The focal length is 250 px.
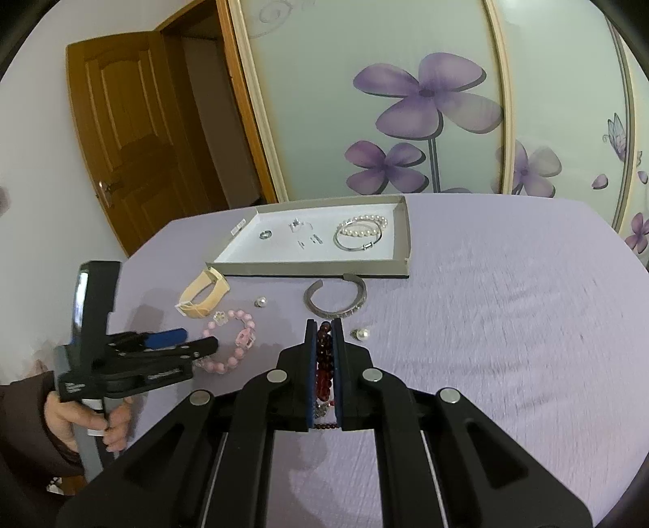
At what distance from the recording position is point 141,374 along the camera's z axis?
132mm

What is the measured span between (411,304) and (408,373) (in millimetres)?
83

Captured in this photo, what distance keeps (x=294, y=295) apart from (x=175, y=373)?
0.170 m

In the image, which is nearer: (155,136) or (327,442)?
(327,442)

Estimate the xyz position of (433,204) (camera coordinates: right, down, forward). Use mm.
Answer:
(203, -109, 424)

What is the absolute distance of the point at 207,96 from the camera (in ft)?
5.564

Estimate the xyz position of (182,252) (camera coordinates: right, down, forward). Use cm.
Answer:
(-30.3, -2.4, 47.5)

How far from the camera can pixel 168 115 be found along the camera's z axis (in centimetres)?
126.9

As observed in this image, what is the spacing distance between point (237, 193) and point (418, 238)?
7.534ft

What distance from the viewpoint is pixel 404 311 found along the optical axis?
245mm

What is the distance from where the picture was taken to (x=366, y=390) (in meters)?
0.069

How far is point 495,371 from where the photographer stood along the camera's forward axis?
0.537 ft

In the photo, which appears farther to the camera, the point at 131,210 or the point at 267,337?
the point at 131,210

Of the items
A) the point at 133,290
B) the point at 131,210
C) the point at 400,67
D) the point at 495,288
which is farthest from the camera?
the point at 131,210

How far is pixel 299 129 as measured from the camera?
2.458ft

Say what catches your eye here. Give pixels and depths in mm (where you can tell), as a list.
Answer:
- dark red bead strand (323, 366)
- tray (400, 240): 343 mm

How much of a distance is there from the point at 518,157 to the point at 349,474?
97.2cm

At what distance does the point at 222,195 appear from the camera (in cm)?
197.8
